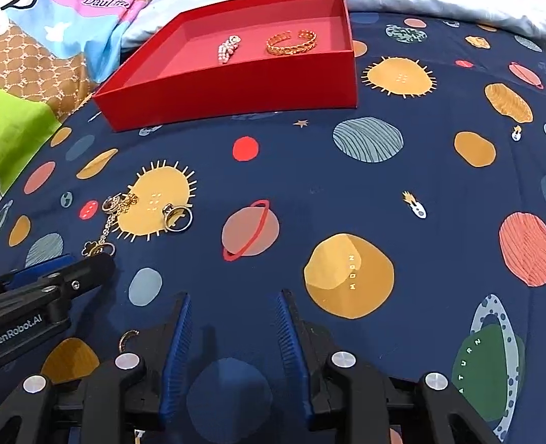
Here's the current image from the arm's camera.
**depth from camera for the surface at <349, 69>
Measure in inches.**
7.9

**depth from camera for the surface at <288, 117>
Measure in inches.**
9.2

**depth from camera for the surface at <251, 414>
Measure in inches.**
4.9

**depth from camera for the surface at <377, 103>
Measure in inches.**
9.0

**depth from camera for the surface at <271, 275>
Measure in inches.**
6.5

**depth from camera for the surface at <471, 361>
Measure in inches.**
4.6

